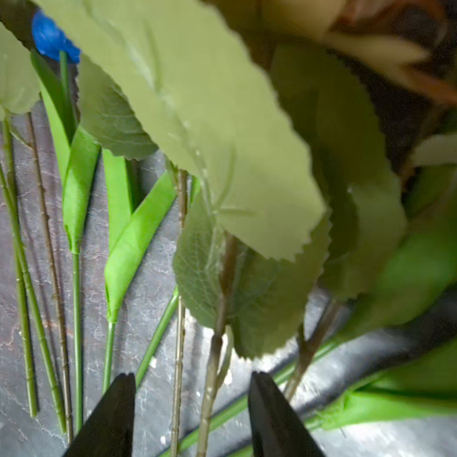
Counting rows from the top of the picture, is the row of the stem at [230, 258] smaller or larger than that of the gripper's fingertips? Smaller
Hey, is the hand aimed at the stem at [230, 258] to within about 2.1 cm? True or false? False
